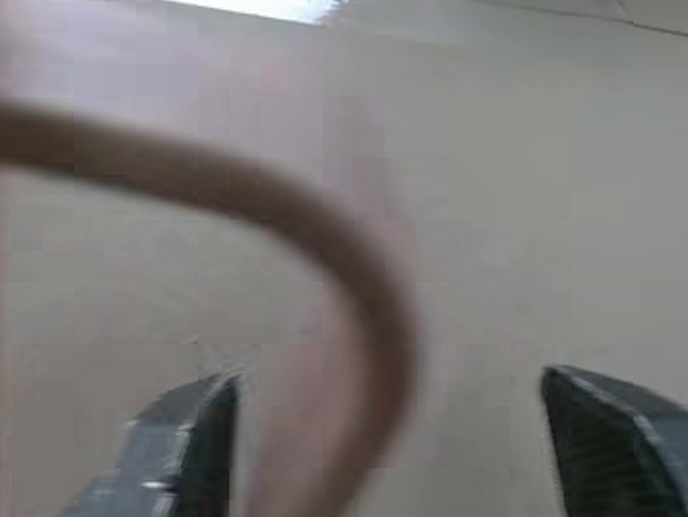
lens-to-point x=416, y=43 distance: 8.5 inches
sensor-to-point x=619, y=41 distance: 8.6 inches
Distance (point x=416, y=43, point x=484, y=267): 3.7 inches
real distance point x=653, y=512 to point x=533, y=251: 3.3 inches
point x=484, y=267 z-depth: 5.6 inches
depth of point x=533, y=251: 5.8 inches
